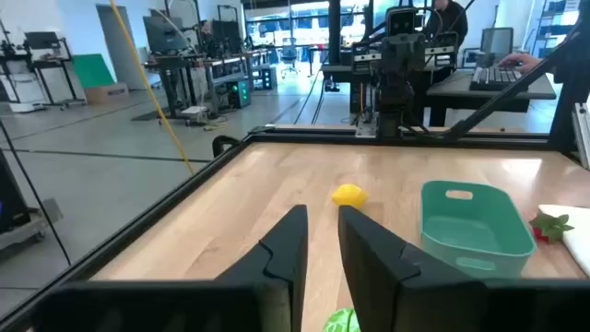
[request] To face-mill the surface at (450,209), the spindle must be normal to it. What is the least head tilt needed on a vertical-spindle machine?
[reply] about 88°
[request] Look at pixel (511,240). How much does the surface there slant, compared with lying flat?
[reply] about 78°
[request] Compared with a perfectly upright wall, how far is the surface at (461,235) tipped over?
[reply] about 88°
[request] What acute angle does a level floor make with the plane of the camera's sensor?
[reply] about 65°
